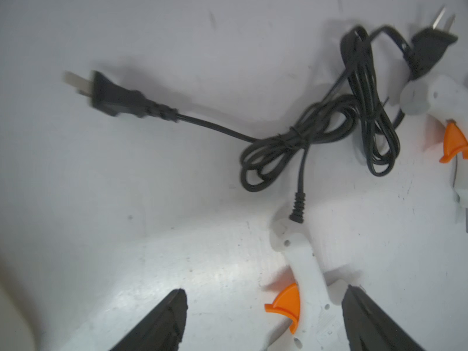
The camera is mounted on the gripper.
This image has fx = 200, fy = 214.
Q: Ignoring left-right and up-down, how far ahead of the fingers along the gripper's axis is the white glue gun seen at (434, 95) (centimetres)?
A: Approx. 10.3cm.
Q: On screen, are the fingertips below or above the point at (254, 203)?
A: Below.
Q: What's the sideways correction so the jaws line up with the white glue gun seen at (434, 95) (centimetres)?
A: Right by 14.2cm.
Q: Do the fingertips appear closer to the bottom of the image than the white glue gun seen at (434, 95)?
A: Yes.
